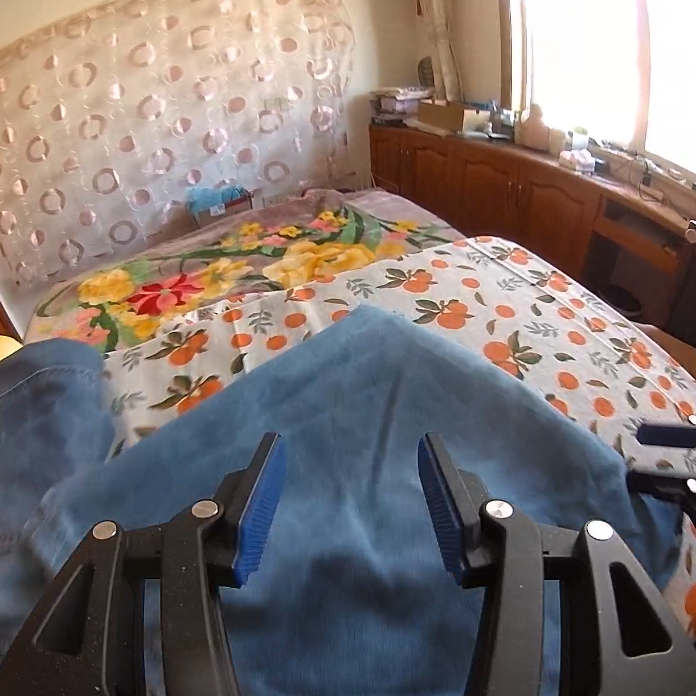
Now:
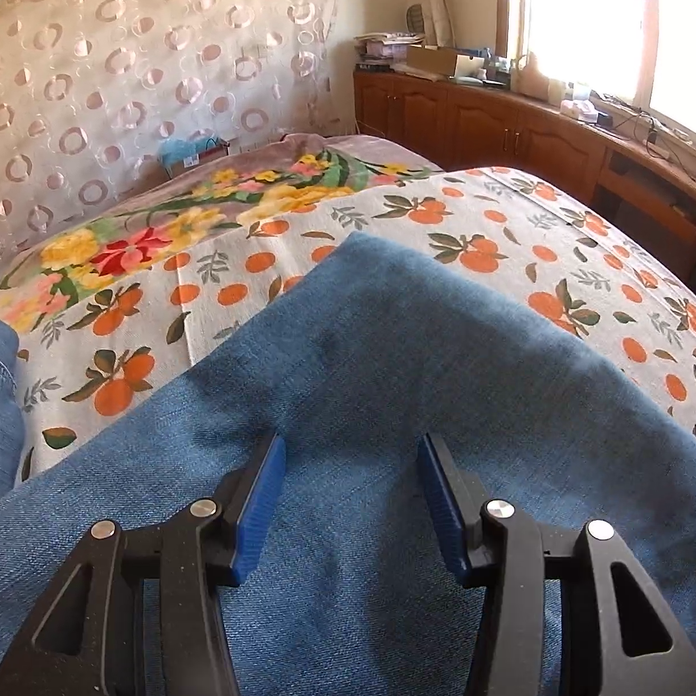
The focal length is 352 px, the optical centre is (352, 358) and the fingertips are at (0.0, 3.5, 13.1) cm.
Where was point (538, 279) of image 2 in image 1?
[495, 332]
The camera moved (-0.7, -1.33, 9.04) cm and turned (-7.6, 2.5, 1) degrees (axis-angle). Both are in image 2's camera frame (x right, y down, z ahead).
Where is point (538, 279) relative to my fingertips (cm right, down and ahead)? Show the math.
Match in image 1: (495, 332)
Lens distortion: too large to triangulate
Estimated depth ≈ 19.7 cm
Right of the camera ≈ 11.8 cm
Down from the camera ≈ -5.0 cm
From the fingertips = (right, down, depth) − fingertips = (11.8, -5.0, 19.7) − (0.0, 3.5, 13.1) = (11.8, -8.5, 6.6) cm
Between the fingers? no
